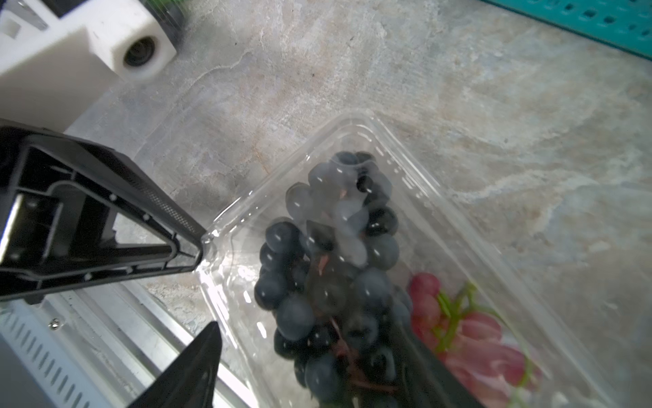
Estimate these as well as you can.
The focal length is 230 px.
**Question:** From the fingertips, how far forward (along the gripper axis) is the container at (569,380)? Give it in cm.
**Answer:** 2.5 cm.

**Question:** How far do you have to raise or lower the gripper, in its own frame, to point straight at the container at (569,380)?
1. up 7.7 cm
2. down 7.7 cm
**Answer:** 2

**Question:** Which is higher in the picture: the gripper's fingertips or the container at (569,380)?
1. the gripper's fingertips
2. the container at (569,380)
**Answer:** 1

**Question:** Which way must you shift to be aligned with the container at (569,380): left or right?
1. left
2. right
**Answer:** 2

